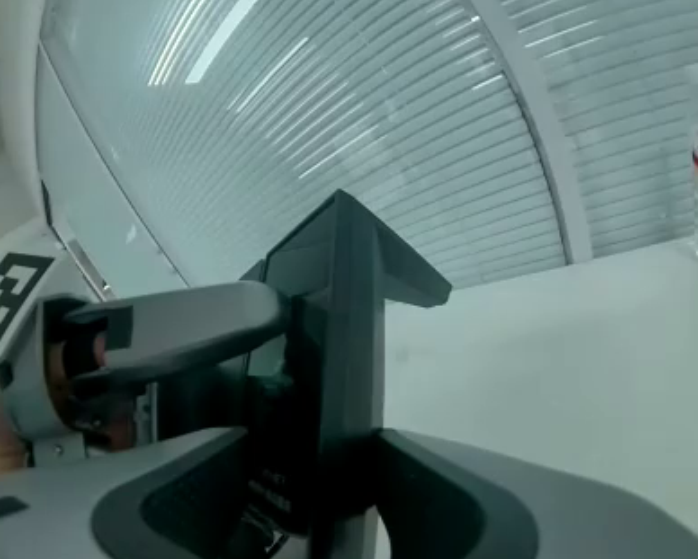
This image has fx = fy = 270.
Measured from the camera, point 193,186 is 65.7 centimetres away.
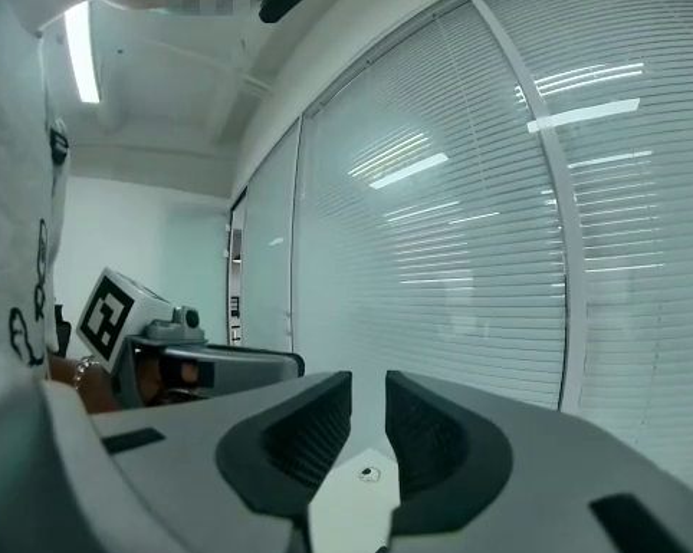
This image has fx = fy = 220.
Measured from the camera, point 308,256 is 100.3 centimetres away.
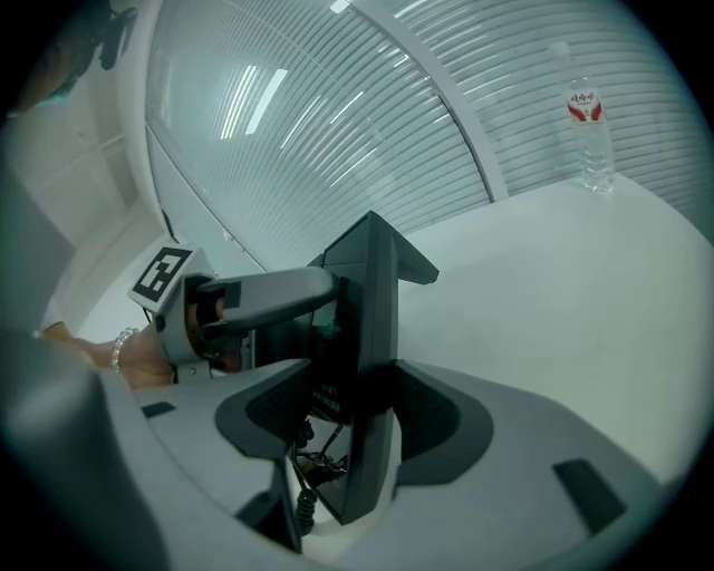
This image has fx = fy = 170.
Measured from the camera, point 450,211 is 37.0 centimetres away.
